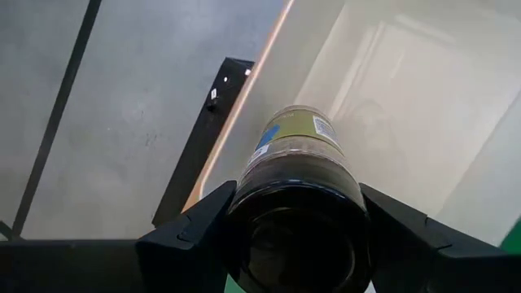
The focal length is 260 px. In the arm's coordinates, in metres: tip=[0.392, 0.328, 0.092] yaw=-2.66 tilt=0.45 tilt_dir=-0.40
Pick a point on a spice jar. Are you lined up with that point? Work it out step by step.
Spice jar: at (299, 174)
Going straight down, the gripper lands at: (287, 195)
Gap right in the picture ≈ 0.011 m
Gap up in the picture ≈ 0.012 m
Picture right, in the arm's axes = (cos(yaw), sin(yaw)) = (cos(-2.66), sin(-2.66)) = (-0.886, -0.463)
Picture up, in the arm's axes = (-sin(yaw), cos(yaw)) = (0.463, -0.886)
Move = gap right × picture right + gap up × picture up = 0.011 × (-0.886, -0.463) + 0.012 × (0.463, -0.886) = (-0.004, -0.016) m
Goal = tip + move = (0.392, 0.328) + (-0.004, -0.016) = (0.388, 0.312) m
Length of the move = √((-0.004)² + (-0.016)²) = 0.016 m
Lined up (within 0.02 m)? 0.016 < 0.02, so yes
